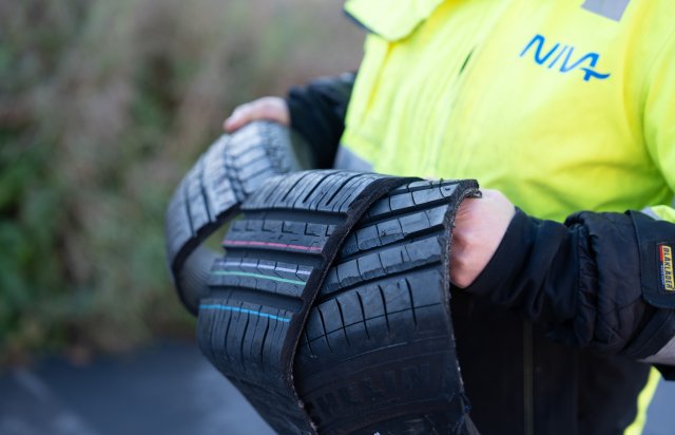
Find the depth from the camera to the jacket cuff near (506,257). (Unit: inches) 47.2 in
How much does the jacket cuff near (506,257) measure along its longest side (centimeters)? 9.0 cm
